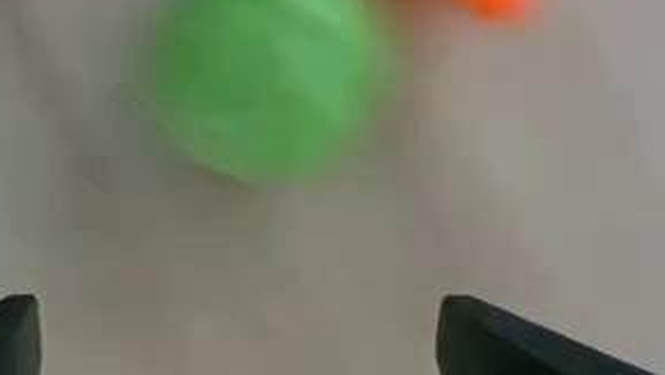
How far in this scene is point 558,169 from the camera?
19.3 centimetres

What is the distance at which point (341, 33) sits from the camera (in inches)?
6.14

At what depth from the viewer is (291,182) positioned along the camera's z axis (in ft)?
0.605

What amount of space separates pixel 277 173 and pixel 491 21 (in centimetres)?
7.0

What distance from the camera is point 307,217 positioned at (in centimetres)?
18.4

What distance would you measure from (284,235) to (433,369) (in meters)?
0.048

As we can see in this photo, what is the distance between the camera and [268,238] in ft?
0.599

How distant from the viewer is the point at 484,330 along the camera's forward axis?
9.9 cm

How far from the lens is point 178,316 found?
0.179 meters

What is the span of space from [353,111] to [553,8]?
0.066 meters

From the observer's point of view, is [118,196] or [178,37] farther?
[118,196]

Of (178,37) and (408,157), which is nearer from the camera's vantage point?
(178,37)

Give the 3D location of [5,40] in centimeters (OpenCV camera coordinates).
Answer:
(-8.1, -3.7, 17.6)

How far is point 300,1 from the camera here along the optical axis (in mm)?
150

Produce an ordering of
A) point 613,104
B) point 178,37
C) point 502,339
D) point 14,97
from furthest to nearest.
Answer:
point 613,104 > point 14,97 > point 178,37 > point 502,339

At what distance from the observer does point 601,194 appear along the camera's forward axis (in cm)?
19.4

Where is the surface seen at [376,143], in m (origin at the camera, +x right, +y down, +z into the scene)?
(0.010, -0.011, 0.188)

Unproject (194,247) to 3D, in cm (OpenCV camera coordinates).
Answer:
(-3.4, 1.5, 18.0)

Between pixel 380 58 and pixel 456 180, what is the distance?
35 mm

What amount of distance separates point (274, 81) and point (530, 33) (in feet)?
0.254

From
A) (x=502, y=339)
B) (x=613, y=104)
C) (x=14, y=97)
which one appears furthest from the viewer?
(x=613, y=104)

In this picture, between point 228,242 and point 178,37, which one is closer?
point 178,37

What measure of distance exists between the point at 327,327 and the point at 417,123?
5.4 cm
